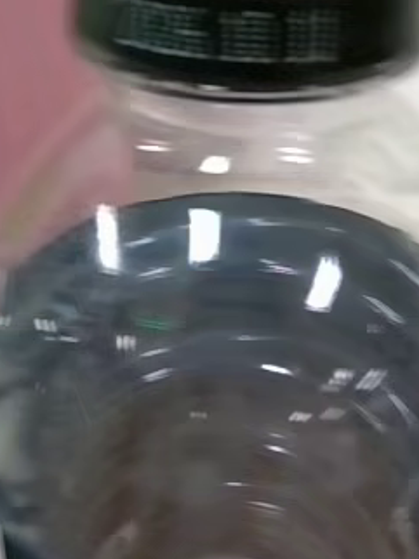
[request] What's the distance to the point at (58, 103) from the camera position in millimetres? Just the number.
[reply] 205
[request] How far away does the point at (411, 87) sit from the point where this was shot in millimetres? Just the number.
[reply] 306
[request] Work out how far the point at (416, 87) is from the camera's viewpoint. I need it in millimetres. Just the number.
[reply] 305
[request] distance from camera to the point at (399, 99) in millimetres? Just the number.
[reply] 309
